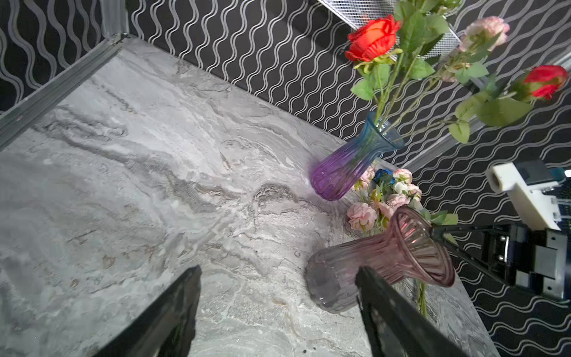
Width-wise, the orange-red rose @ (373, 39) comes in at 5.2 cm.
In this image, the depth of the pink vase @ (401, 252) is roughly 24.1 cm.
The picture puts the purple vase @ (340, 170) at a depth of 49.0 cm.
